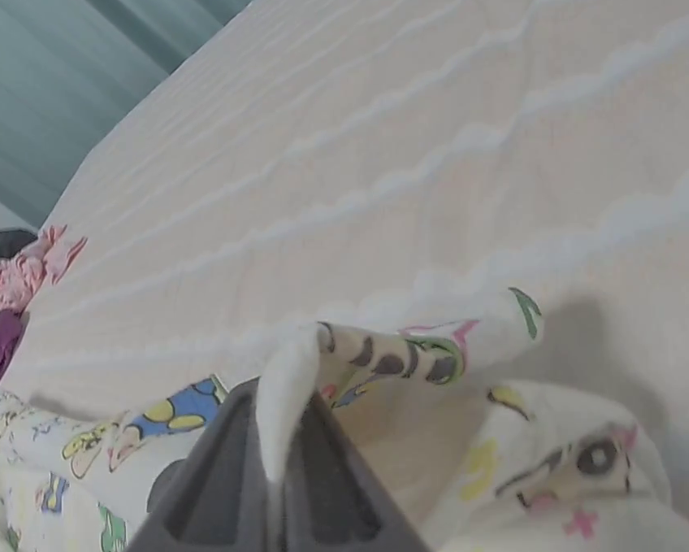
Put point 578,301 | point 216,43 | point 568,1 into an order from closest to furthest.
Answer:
point 578,301
point 568,1
point 216,43

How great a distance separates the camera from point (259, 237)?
0.29 meters

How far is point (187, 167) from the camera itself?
1.575ft

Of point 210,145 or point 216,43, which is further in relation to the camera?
point 216,43

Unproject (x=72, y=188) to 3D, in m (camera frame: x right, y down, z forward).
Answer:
(-0.887, -0.252, 1.180)

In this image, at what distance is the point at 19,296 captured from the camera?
2.208 ft

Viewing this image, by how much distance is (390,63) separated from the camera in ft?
0.97

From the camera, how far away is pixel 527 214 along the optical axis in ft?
0.56

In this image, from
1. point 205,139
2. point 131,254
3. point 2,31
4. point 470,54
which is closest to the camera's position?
point 470,54

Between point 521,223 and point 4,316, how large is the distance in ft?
2.58

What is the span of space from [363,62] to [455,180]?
18.1 centimetres

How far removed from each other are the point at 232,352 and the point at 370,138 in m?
0.16

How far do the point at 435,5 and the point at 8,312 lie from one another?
0.79 m

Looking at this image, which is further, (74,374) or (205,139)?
(205,139)

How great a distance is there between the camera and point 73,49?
4.195ft

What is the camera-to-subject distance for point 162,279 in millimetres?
360

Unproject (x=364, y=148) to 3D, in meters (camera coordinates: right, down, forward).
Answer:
(0.014, -0.081, 0.265)

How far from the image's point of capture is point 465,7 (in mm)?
265

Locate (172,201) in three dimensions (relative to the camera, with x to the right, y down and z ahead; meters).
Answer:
(-0.194, -0.080, 0.448)

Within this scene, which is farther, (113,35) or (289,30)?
(113,35)

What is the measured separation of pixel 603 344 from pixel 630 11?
0.540 feet

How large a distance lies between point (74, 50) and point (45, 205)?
45.55 inches

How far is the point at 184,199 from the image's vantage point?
42.6cm
